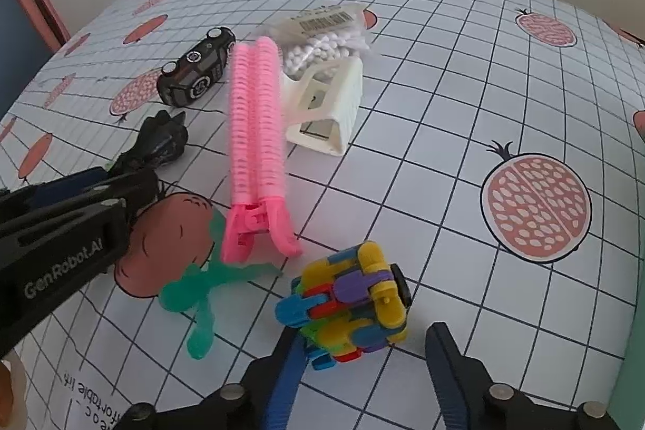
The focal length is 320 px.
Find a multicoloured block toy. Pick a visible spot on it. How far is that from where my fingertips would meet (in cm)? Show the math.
Where the fingertips would meet: at (364, 335), depth ≈ 12.9 cm
Multicoloured block toy: at (349, 301), depth ≈ 9.6 cm
Ahead = object depth − fingertip depth = 9.6 − 12.9 = -3.3 cm
Right of the fingertips ≈ -0.5 cm
Down from the fingertips ≈ -2.0 cm
Total distance = √(ahead² + right² + down²) = √((-3.3)² + (-0.5)² + (-2.0)²) = 3.9 cm
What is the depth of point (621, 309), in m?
0.123
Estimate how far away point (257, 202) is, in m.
0.129
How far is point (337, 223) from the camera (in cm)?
15.1
